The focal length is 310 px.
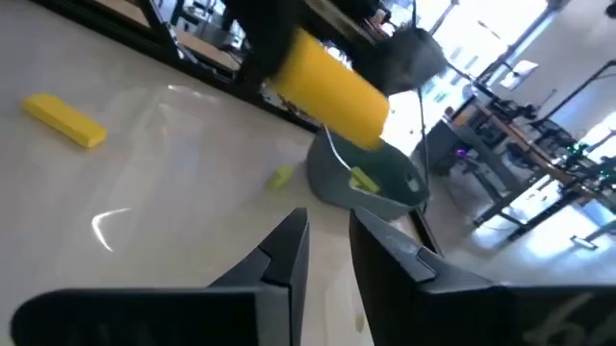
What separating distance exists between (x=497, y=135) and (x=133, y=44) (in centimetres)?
379.4

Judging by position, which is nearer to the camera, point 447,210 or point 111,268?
point 111,268

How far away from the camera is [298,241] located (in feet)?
0.257

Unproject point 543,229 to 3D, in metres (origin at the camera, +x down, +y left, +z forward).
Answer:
(0.741, -2.960, 3.873)

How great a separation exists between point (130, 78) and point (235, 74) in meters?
0.192

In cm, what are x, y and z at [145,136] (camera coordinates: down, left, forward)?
(-4.0, 19.6, 38.2)

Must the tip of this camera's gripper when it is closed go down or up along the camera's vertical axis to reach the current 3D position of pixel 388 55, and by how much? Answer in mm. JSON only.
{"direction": "up", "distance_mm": 92}

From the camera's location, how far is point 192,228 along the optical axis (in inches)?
12.75

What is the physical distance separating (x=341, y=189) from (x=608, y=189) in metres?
3.750

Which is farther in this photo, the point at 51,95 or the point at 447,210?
the point at 447,210

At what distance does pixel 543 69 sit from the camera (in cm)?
358.7

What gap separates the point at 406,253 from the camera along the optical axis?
7.2cm

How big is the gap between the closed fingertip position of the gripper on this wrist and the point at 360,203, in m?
0.381

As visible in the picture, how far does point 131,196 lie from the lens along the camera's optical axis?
31.3 centimetres

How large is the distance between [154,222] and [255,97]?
342 millimetres

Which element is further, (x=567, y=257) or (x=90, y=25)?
(x=567, y=257)

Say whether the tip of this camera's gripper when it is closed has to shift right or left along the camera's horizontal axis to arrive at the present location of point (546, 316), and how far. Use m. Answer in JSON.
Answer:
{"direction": "right", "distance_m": 0.017}

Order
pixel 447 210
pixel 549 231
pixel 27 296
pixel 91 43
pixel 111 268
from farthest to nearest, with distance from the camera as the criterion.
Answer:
pixel 549 231
pixel 447 210
pixel 91 43
pixel 111 268
pixel 27 296

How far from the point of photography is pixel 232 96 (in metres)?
0.573

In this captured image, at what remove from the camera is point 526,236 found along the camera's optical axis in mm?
3407

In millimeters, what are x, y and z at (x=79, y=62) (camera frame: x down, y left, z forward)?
(-143, 304, 416)

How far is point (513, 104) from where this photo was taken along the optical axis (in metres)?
3.387

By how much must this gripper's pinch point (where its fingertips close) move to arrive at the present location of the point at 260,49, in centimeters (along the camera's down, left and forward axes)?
(-7.6, 3.2, 3.9)

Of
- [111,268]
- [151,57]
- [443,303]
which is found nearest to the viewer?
[443,303]

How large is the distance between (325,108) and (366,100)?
2.2 centimetres

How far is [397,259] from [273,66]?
103 mm

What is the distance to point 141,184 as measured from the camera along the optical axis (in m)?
0.330
